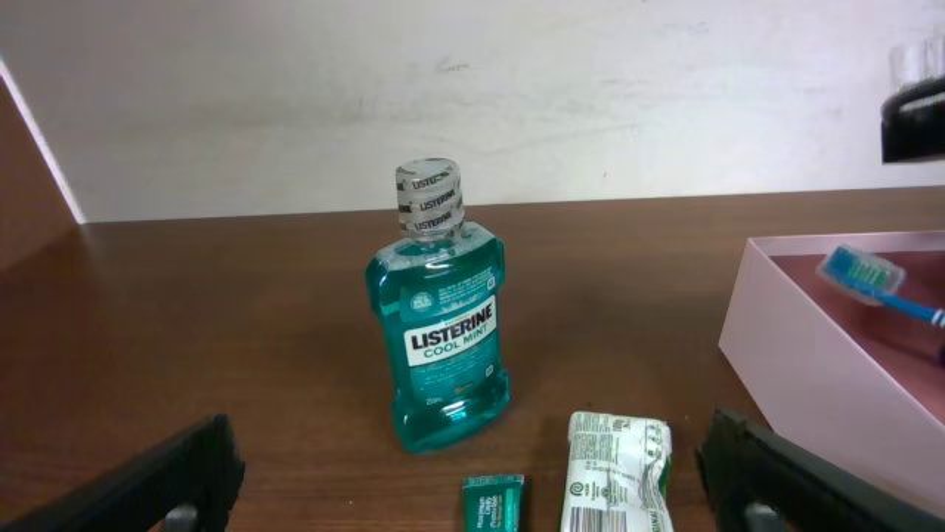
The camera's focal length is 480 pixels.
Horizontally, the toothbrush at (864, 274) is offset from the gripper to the right.
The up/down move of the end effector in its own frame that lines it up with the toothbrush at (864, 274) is 2 inches down.
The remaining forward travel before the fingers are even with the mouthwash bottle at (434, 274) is 6 inches.
